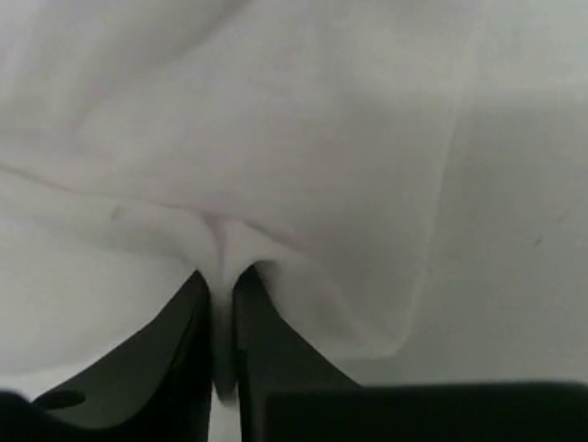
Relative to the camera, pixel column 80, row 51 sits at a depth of 15.9 cm.
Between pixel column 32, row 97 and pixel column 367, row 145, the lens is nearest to pixel column 367, row 145.
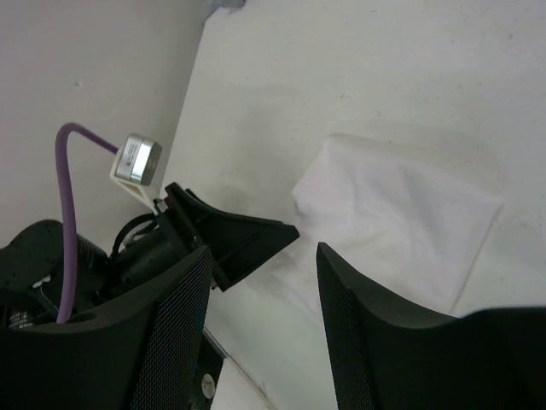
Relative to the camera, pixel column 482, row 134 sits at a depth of 24.2 cm.
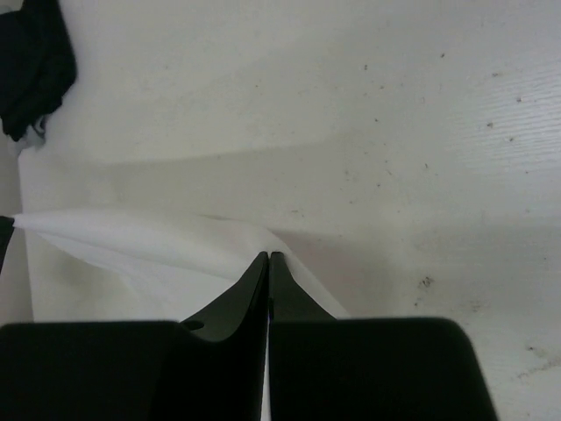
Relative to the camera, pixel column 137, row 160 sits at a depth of 42.2 cm.
